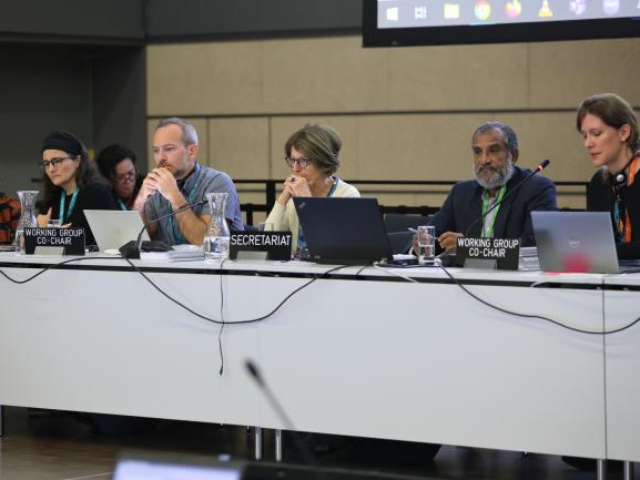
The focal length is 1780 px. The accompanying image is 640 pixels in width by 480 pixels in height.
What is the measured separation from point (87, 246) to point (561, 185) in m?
5.65

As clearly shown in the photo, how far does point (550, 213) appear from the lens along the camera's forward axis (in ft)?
16.8

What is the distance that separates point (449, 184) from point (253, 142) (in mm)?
1929

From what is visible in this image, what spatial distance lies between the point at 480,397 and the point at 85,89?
10755mm

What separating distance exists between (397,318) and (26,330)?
1606mm

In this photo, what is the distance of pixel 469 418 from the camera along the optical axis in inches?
207

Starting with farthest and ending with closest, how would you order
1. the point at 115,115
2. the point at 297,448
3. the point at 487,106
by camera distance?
the point at 115,115 > the point at 487,106 > the point at 297,448

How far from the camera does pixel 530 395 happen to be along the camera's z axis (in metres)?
5.13

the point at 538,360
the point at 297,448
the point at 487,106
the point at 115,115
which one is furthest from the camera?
the point at 115,115

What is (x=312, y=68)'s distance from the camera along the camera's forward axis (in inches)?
529

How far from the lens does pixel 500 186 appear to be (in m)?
6.56

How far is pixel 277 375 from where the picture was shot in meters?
5.67

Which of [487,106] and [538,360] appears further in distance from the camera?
[487,106]

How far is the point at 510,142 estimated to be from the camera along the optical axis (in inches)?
258

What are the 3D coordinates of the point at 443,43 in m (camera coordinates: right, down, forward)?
(0.64, -1.02, 9.24)

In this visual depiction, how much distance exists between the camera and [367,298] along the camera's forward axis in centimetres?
546

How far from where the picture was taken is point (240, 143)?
13949mm

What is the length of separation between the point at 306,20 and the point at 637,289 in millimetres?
8692

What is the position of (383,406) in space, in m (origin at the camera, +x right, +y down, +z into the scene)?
(0.19, 0.51, 5.45)

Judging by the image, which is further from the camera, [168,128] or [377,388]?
[168,128]

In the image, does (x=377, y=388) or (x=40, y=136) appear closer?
(x=377, y=388)

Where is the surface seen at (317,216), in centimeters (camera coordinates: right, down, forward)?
(-1, -7, 551)

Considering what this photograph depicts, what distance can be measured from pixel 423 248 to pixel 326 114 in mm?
7854
